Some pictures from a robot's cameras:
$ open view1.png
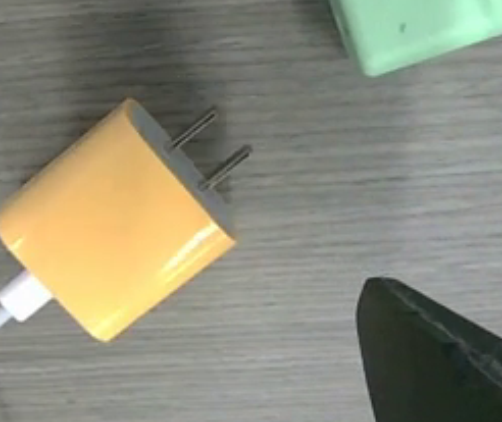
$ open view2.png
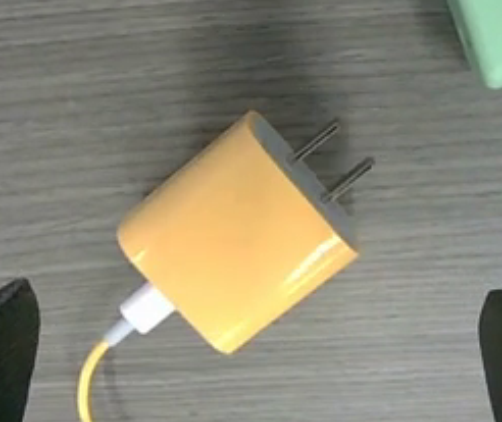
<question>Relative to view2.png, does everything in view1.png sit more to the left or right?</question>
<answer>left</answer>
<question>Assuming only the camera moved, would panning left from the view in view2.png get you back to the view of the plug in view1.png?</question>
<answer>no</answer>
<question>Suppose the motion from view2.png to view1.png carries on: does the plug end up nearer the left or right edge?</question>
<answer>left</answer>
